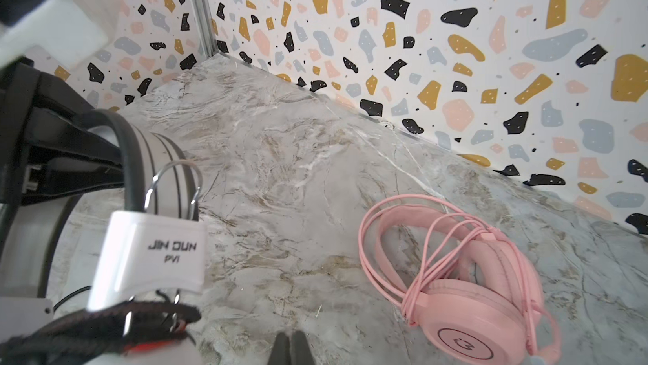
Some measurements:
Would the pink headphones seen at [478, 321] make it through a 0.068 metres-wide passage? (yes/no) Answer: no
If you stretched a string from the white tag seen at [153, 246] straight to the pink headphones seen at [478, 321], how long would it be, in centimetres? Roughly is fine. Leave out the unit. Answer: 30
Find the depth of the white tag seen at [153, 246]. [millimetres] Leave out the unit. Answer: 111
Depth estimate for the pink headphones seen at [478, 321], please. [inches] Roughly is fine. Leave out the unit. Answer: 10
